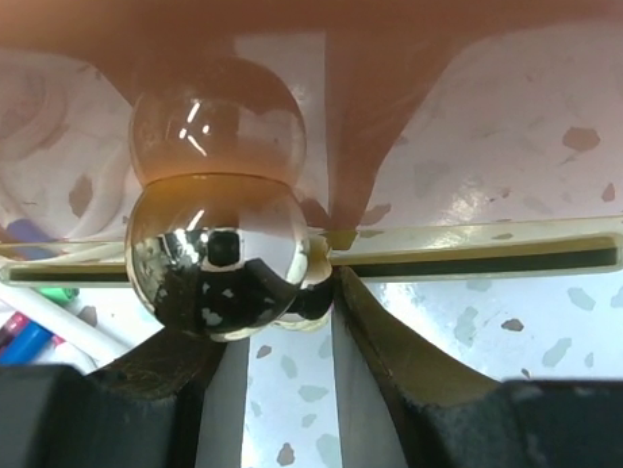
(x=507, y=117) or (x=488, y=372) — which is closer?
(x=507, y=117)

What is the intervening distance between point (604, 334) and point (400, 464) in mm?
244

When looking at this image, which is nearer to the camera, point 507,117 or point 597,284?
point 507,117

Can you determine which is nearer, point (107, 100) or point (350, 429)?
point (107, 100)

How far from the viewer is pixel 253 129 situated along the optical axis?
6.8cm

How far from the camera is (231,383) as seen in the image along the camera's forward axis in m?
0.097

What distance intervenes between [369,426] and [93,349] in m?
0.240

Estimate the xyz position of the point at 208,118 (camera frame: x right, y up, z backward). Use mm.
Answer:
(-13, 14, -65)

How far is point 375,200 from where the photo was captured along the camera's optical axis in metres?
0.099

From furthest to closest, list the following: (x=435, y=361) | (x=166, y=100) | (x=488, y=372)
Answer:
(x=488, y=372), (x=435, y=361), (x=166, y=100)

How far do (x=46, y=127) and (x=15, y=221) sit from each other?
0.055m

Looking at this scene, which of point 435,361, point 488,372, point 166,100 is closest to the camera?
point 166,100

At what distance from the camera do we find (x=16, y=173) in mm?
85

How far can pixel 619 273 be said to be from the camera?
0.865 feet

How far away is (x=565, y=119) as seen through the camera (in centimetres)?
7.0

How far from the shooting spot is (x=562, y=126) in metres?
0.072

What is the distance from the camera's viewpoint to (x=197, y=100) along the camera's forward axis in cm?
6.2

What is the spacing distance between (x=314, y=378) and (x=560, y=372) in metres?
0.119

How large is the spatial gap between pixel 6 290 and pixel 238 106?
0.850 feet

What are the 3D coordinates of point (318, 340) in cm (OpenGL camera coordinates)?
(0.3, -5.3, -27.2)

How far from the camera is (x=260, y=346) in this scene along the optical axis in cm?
27.4

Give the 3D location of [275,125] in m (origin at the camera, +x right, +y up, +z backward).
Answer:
(-0.005, 0.014, -0.068)

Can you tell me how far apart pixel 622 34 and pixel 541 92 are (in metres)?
0.011
